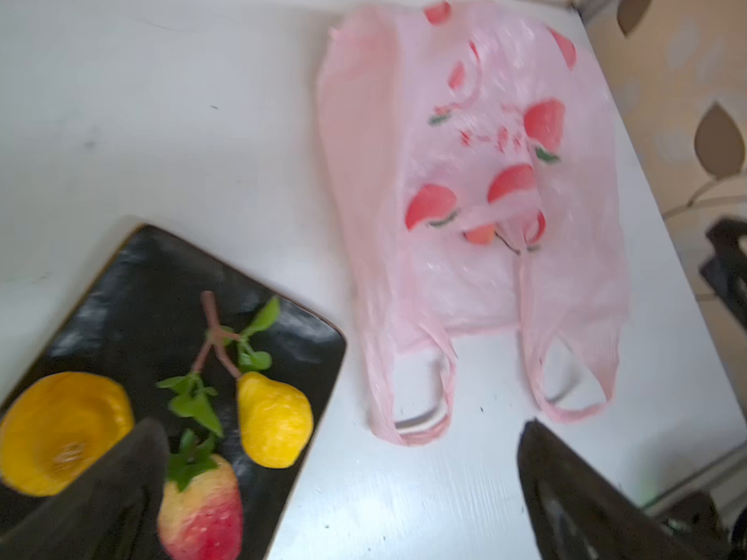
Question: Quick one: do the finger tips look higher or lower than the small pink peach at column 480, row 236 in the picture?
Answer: Lower.

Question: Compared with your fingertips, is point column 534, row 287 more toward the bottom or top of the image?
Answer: Top.

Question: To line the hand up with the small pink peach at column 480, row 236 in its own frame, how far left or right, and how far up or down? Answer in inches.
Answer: Right by 6.3 inches, then down by 3.9 inches.

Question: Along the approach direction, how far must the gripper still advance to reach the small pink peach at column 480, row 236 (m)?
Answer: Around 0.308 metres.

